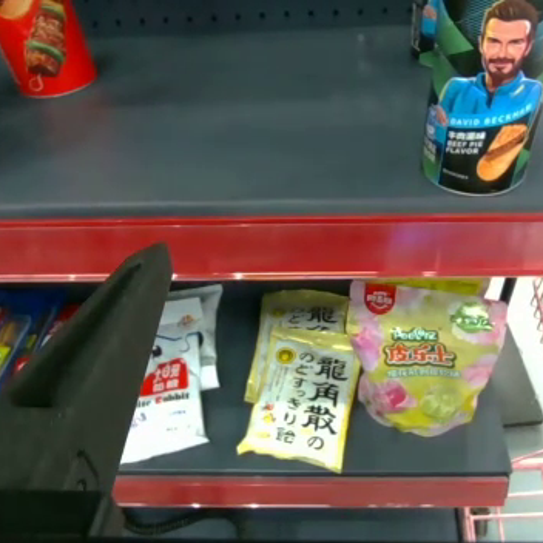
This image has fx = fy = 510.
Prompt: Would a robot that believes the red can at (36, 28) is further left than the yellow packet at (300, 417) in this view be mistaken?
Response: No

Prompt: Looking from the camera, should the label 'the red can at (36, 28) is on the left of the dark can at (499, 37)' be rejected?
Response: No

Prompt: If something moved straight from the lens to each object at the same pace, which trip, to the dark can at (499, 37) or the yellow packet at (300, 417), would be quicker?
Response: The dark can

Prompt: Of the yellow packet at (300, 417) and the dark can at (499, 37), is the yellow packet at (300, 417) the one that isn't nearer the camera?
Response: Yes

Prompt: If a grasp were aimed at the exact centre of this view, on which side of the gripper would the dark can at (499, 37) be, right or left?
Response: Right

